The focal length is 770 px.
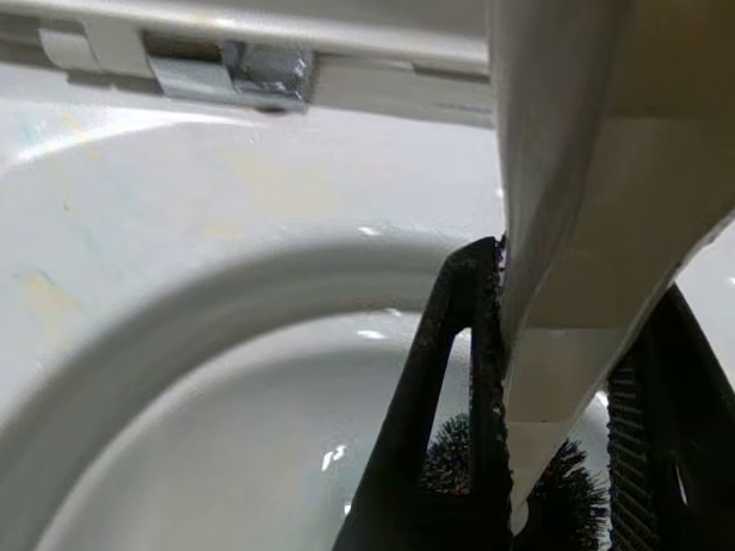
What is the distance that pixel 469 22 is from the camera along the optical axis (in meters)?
0.251

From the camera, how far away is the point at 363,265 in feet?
0.968

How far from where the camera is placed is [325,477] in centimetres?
38.8

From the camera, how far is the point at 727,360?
9.64 inches

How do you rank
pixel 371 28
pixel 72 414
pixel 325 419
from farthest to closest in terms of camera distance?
pixel 325 419
pixel 72 414
pixel 371 28

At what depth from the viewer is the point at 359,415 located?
1.208 ft

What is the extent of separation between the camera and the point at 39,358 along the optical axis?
0.276 meters

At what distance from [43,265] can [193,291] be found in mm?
53

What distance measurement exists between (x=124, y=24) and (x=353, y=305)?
0.133 meters

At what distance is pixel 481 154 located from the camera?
288mm

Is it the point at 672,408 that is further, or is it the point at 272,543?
the point at 272,543

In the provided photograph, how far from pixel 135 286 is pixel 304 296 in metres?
0.063

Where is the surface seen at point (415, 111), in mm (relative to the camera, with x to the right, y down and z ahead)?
(19, -62, 294)

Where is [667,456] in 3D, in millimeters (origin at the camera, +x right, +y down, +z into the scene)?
(33, 20, 80)

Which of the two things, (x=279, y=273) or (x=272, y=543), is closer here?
(x=279, y=273)

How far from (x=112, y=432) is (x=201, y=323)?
0.060m

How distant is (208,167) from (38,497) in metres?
0.137

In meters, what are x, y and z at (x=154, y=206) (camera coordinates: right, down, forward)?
(-0.076, -0.025, 0.295)

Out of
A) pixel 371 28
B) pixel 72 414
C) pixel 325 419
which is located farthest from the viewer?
pixel 325 419

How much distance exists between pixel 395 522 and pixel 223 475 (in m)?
0.294

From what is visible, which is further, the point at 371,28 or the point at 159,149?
the point at 159,149

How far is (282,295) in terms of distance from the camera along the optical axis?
308 millimetres

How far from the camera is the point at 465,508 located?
77 millimetres
